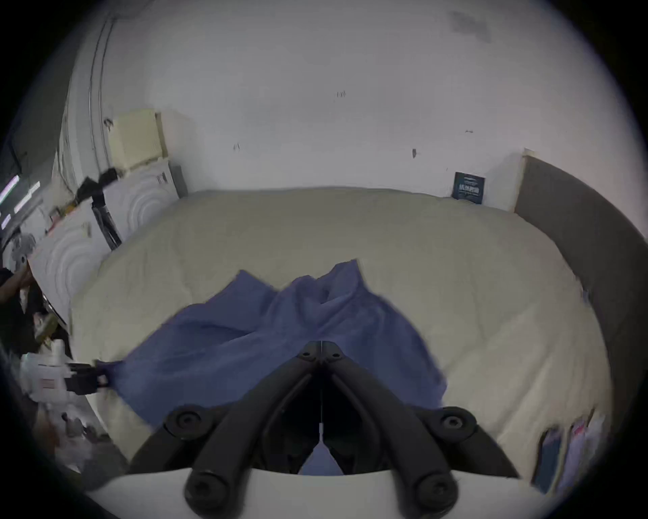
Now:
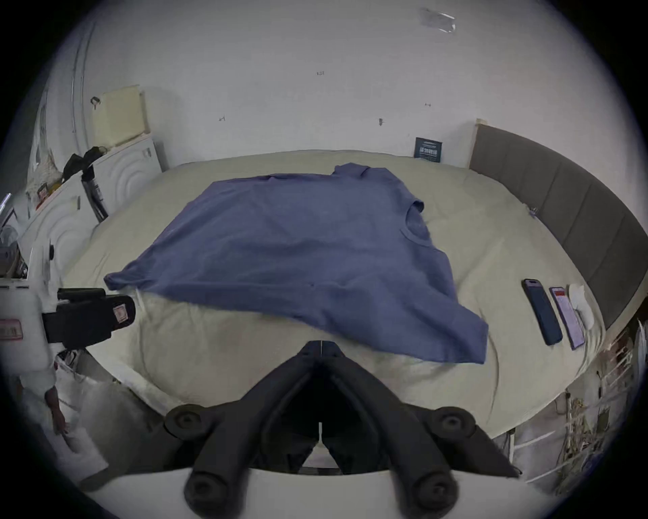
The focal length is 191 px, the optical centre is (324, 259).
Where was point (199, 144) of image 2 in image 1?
[215, 172]
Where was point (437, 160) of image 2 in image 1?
[479, 201]
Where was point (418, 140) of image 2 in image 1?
[458, 175]
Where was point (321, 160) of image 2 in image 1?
[339, 208]
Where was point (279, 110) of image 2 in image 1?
[296, 138]
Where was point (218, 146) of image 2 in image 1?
[233, 176]
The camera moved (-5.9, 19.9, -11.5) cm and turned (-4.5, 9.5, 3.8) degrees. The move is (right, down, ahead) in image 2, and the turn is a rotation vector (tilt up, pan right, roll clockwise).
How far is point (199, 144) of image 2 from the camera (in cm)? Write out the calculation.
Match in image 1: (215, 172)
Lens distortion: too large to triangulate
Estimated depth ≈ 100.9 cm
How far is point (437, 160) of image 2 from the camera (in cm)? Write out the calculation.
Match in image 1: (479, 201)
Lens distortion: too large to triangulate
Estimated depth ≈ 95.5 cm
